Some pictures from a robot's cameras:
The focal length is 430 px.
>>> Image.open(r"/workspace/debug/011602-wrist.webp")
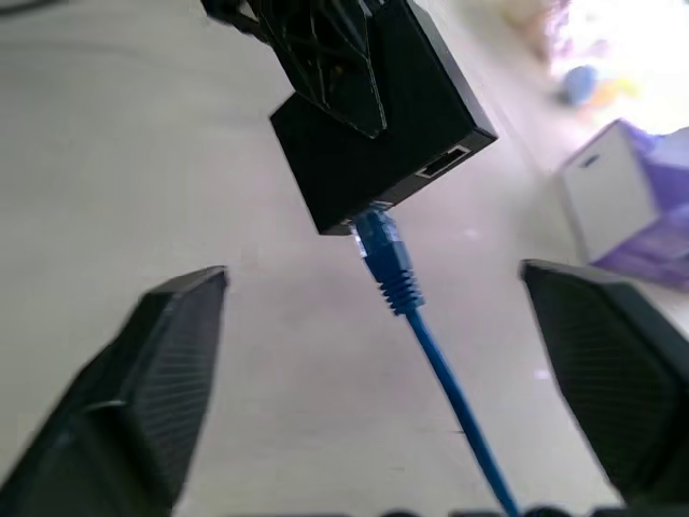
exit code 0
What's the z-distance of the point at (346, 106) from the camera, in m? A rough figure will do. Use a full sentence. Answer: The distance from the camera to the point at (346, 106) is 0.13 metres.
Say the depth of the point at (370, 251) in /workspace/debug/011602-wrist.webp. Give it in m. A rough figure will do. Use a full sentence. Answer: The point at (370, 251) in /workspace/debug/011602-wrist.webp is at a depth of 0.14 metres.
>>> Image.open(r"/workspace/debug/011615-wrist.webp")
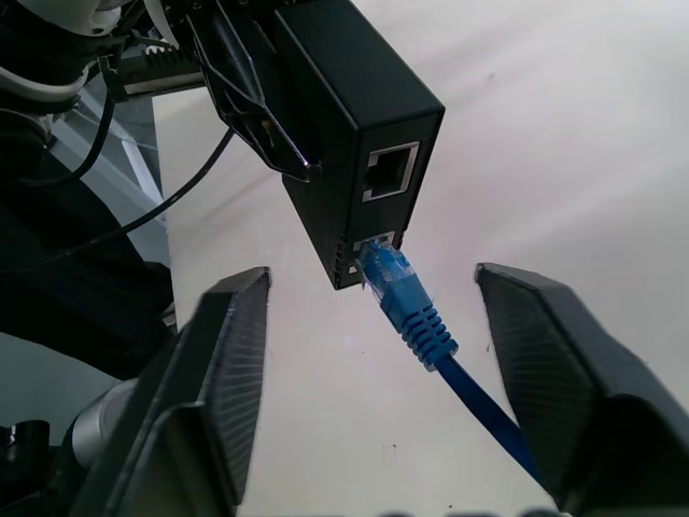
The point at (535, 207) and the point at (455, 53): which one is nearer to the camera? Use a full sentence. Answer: Of the point at (535, 207) and the point at (455, 53), the camera is closer to the point at (535, 207).
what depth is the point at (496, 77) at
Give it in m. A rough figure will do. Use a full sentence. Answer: In camera coordinates, the point at (496, 77) has a depth of 0.28 metres.
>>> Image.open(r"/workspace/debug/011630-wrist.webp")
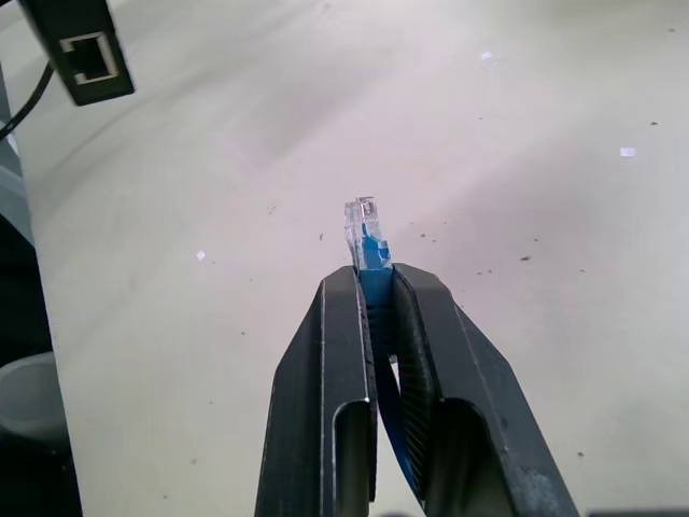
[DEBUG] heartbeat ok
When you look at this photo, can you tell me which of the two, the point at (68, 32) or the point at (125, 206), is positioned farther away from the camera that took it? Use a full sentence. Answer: Of the point at (68, 32) and the point at (125, 206), the one sitting further away is the point at (125, 206).
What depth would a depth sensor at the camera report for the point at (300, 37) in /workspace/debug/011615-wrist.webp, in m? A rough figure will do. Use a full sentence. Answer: From the look of it, the point at (300, 37) in /workspace/debug/011615-wrist.webp is 0.09 metres from the camera.
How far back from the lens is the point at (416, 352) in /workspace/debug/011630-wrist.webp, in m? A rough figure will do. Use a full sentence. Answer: The distance between the camera and the point at (416, 352) in /workspace/debug/011630-wrist.webp comes out to 0.07 metres.
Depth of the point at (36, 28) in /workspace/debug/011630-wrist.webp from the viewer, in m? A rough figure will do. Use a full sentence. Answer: The point at (36, 28) in /workspace/debug/011630-wrist.webp appears at a camera distance of 0.13 metres.
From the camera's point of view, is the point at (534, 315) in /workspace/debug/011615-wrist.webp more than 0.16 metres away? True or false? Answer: False
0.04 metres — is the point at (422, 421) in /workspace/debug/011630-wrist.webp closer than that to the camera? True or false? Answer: False
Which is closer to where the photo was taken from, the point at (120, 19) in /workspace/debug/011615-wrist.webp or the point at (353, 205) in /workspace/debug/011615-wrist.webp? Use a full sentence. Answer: Comparing how far the point at (120, 19) in /workspace/debug/011615-wrist.webp and the point at (353, 205) in /workspace/debug/011615-wrist.webp are from the camera, the nearer is the point at (353, 205) in /workspace/debug/011615-wrist.webp.
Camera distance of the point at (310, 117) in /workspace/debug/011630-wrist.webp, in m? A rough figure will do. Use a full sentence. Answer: The camera is separated from the point at (310, 117) in /workspace/debug/011630-wrist.webp by 0.25 metres.
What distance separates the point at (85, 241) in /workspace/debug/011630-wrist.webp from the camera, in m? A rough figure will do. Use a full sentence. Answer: The point at (85, 241) in /workspace/debug/011630-wrist.webp has a depth from the camera of 0.26 metres.
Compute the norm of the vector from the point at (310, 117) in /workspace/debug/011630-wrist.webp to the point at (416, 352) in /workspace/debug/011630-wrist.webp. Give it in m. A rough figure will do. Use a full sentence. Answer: In the real scene, the point at (310, 117) in /workspace/debug/011630-wrist.webp and the point at (416, 352) in /workspace/debug/011630-wrist.webp are separated by 0.21 metres, point to point.
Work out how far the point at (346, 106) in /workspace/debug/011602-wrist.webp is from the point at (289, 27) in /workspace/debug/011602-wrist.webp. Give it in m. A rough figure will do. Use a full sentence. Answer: As the crow flies, the point at (346, 106) in /workspace/debug/011602-wrist.webp to the point at (289, 27) in /workspace/debug/011602-wrist.webp is 0.03 metres.
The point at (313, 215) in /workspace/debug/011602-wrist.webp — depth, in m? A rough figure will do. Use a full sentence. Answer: From where the picture was taken, the point at (313, 215) in /workspace/debug/011602-wrist.webp is about 0.15 metres away.
